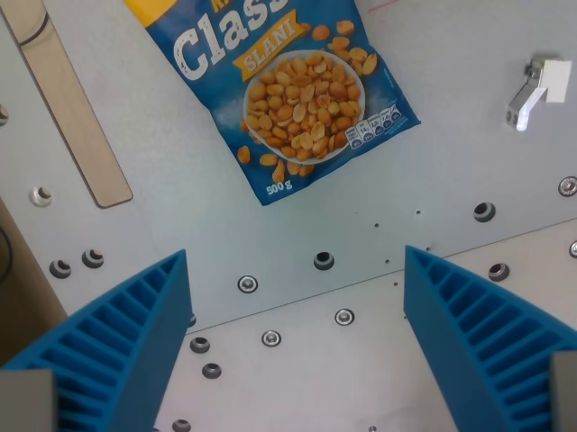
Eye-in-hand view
Find the small white metal bracket. Give the pixel, then the depth in millimeters. If it isn't there, say 'n/a'.
Answer:
(538, 90), 393 mm
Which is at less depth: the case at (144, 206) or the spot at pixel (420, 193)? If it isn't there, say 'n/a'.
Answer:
n/a
how far apart the spot at pixel (269, 129) and the spot at pixel (1, 354)
Answer in millimeters.
Answer:
That's roughly 332 mm.
Tell me: the blue peanut bag at (288, 81) or the spot at pixel (290, 388), which is nearer the camera? If it isn't there, say 'n/a'.
Answer:
The blue peanut bag at (288, 81) is nearer.
The flat wooden strip at (68, 108) is how far from the camera? Answer in millimeters. If it isn't there, say 'n/a'.
Answer:
It's about 413 mm away.
